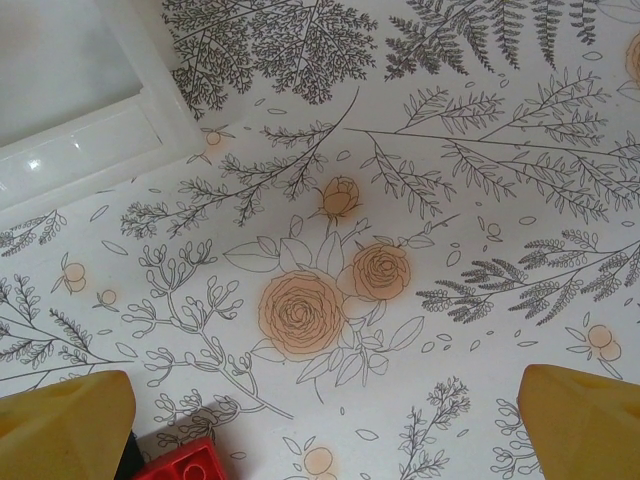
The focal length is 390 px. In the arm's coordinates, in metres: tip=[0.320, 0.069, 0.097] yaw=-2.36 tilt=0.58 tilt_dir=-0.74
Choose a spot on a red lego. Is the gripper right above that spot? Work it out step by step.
Red lego: at (194, 460)
Going straight down, the gripper lands at: (332, 345)
Gap right in the picture ≈ -0.055 m
Gap up in the picture ≈ -0.041 m
Picture right, in the arm's axes = (cos(yaw), sin(yaw)) = (cos(-2.36), sin(-2.36)) = (-0.710, -0.704)
Picture up, in the arm's axes = (-sin(yaw), cos(yaw)) = (0.704, -0.710)
Move = gap right · picture right + gap up · picture up = -0.055 · (-0.710, -0.704) + (-0.041) · (0.704, -0.710) = (0.010, 0.068) m
Goal = tip + move = (0.320, 0.069) + (0.010, 0.068) = (0.330, 0.137) m
Length of the move = √(0.010² + 0.068²) = 0.069 m
Lined up (within 0.02 m)? 0.069 ≥ 0.02, so no
